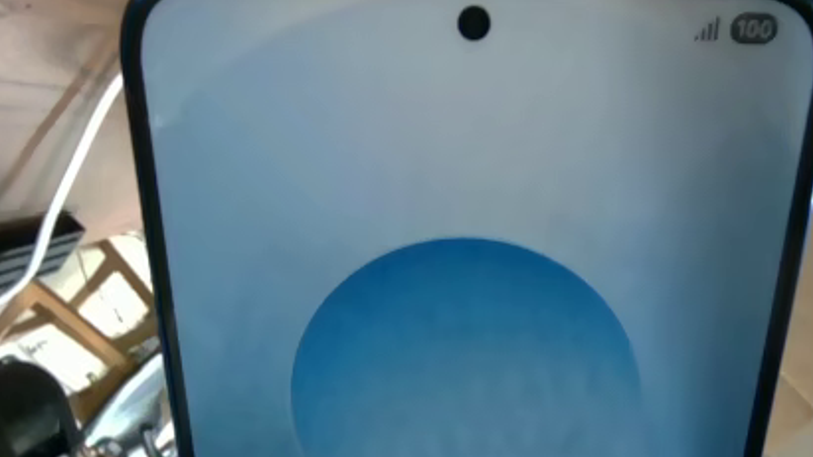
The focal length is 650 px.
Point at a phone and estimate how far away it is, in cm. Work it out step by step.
Position in the image: (477, 159)
Endpoints: (159, 318), (788, 318)
Span in the image = 788 - 159 = 629 px
True span ≈ 7.6 cm
Distance from the camera = focal length × true span / span in the image = 650 × 7.6 / 629 = 7.9 cm
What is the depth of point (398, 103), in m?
0.070
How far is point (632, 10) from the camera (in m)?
0.066
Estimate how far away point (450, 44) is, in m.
0.068
